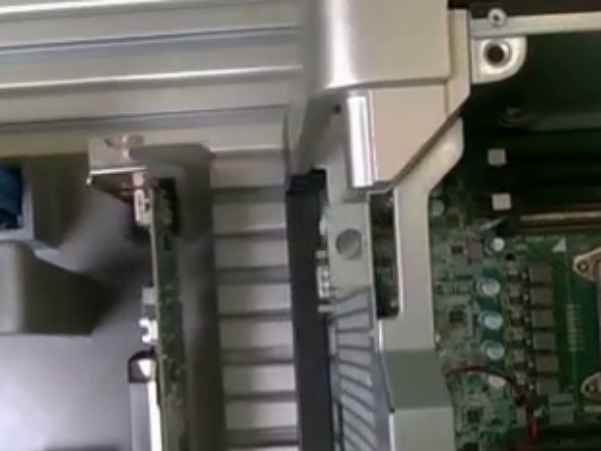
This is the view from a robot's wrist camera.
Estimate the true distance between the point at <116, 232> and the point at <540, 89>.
0.199 metres
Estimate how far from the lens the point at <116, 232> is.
0.369 metres
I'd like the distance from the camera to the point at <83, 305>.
0.354 metres
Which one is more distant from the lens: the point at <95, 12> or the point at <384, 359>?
the point at <95, 12>
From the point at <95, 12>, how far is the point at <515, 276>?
0.245 metres
